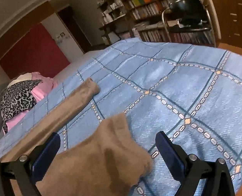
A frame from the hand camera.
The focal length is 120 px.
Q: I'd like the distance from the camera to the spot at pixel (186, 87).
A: 8.6 in
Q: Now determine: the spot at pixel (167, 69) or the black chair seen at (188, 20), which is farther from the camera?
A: the black chair seen at (188, 20)
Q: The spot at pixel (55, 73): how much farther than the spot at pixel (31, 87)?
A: 81.3 in
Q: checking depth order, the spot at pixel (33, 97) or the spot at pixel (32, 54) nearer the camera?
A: the spot at pixel (33, 97)
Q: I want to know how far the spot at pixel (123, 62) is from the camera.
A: 19.5 in
